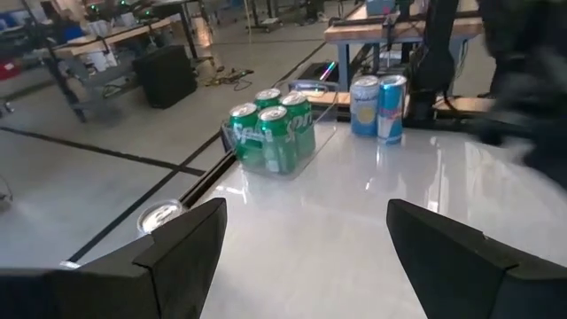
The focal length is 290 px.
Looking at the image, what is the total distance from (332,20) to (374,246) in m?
1.770

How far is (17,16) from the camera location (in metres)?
3.122

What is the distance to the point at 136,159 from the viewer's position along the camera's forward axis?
8.523 ft

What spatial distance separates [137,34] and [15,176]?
1.895m

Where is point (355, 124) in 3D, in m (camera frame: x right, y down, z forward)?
(0.157, -0.084, 0.640)

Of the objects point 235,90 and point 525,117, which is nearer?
point 525,117

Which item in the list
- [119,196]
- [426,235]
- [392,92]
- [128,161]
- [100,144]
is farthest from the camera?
[100,144]

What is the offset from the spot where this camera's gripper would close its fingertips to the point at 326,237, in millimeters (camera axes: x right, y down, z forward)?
(53, 96, 328)

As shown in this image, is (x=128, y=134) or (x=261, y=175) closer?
(x=261, y=175)

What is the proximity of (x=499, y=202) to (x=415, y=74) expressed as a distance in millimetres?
286

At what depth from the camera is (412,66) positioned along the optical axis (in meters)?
0.592

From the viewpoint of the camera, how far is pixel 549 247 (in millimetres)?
367

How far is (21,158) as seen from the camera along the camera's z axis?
9.731 feet

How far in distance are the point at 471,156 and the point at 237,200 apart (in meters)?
0.449

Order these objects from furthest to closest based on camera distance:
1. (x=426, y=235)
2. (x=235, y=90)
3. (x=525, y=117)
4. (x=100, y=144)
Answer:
1. (x=235, y=90)
2. (x=100, y=144)
3. (x=525, y=117)
4. (x=426, y=235)

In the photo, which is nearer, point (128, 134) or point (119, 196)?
point (119, 196)

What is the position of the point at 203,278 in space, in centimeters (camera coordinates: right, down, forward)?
(-2.4, 3.4, 8.5)

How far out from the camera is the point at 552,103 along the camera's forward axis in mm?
184

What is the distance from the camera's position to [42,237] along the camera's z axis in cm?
191.7

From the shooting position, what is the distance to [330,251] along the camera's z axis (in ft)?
1.365

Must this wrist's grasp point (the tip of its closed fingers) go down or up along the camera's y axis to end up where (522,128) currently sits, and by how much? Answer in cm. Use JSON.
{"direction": "up", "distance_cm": 4.2}

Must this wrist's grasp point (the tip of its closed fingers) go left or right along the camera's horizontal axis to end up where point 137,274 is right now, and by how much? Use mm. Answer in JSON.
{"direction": "left", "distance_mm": 38}

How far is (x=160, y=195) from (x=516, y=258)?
2.258m

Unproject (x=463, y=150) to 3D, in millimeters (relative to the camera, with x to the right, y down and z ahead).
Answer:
(348, -23, 556)

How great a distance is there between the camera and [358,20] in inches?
66.96

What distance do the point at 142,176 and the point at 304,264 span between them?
228.1cm

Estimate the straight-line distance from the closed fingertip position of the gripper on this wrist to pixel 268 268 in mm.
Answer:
330
